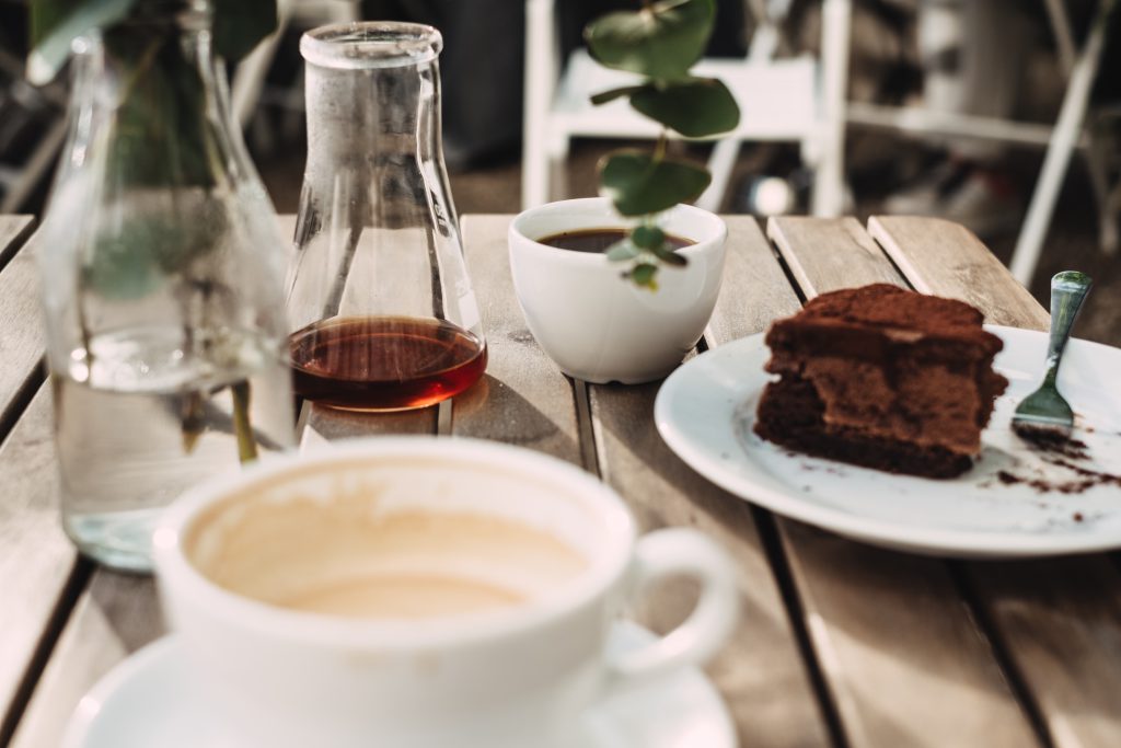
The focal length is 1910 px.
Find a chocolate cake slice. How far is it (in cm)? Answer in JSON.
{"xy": [882, 380], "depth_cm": 72.8}
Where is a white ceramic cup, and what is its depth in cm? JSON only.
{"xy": [608, 300], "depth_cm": 78.1}
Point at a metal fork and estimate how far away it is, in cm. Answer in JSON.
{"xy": [1048, 399], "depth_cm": 76.1}
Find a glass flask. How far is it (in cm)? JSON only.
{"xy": [378, 228], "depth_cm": 75.7}
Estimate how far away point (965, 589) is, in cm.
66.2
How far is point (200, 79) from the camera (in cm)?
63.4
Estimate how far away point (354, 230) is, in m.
0.756
